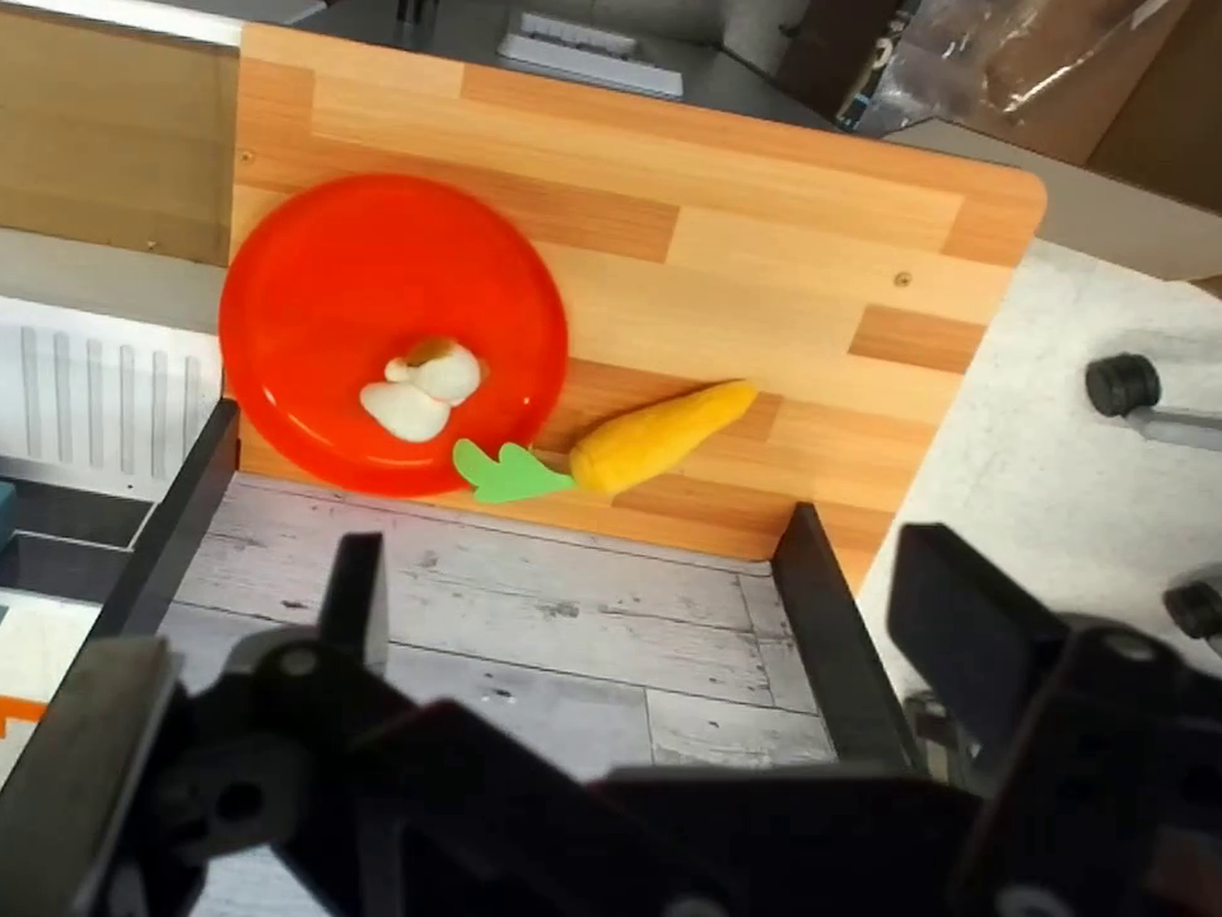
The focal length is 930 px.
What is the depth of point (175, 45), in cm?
52.4
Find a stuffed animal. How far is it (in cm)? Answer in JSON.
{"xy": [409, 412], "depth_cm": 48.8}
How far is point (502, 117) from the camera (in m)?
0.444
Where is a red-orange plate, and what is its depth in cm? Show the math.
Position in the image: (334, 275)
Endpoints: (219, 336), (568, 336)
Apparent span = 568 - 219 = 349 px
Real span: about 18.9 cm
Distance = focal length * real span / apparent span = 930 * 18.9 / 349 = 50.4 cm
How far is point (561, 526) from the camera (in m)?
0.557
